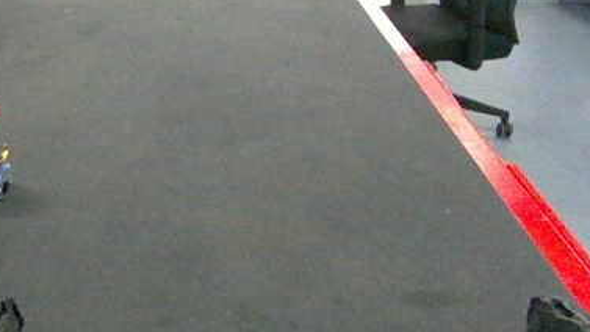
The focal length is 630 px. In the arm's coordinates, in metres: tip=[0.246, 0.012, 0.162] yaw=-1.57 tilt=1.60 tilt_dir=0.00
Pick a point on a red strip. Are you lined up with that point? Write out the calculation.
Red strip: at (579, 271)
Where the gripper would land if it went straight down: below the image
Gap right in the image ≈ 0.258 m
Gap up in the image ≈ 0.301 m
Image right, in the arm's axes = (cos(yaw), sin(yaw)) = (cos(-1.57), sin(-1.57)) = (0.001, -1.000)
Image up, in the arm's axes = (-sin(yaw), cos(yaw)) = (1.000, 0.001)
Move = gap right × image right + gap up × image up = 0.258 × (0.001, -1.000) + 0.301 × (1.000, 0.001) = (0.301, -0.258) m
Target = tip + move = (0.246, 0.012) + (0.301, -0.258) = (0.547, -0.246) m
Length of the move = √(0.301² + (-0.258)²) = 0.396 m
Lined up (within 0.02 m)? 0.396 ≥ 0.02, so no
